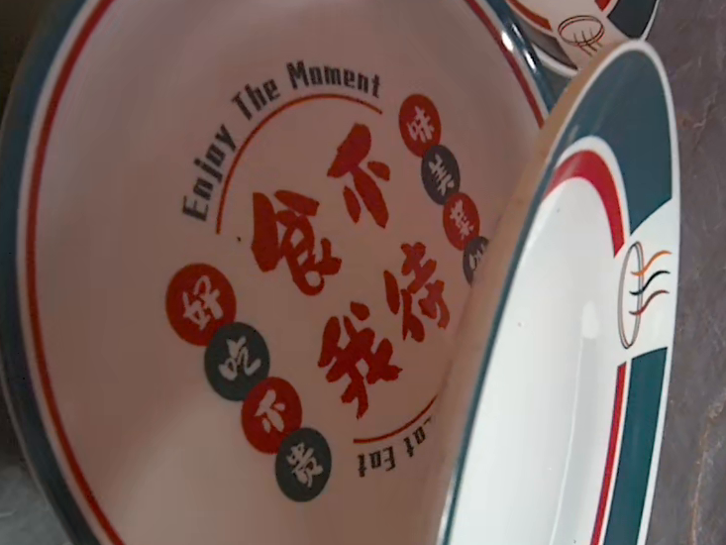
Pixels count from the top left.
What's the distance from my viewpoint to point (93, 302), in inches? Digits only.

5.5

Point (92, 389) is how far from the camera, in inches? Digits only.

5.4

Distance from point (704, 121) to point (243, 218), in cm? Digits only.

32.3

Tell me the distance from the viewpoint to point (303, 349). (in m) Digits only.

0.183

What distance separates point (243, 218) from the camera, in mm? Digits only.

174

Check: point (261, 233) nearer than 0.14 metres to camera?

No.

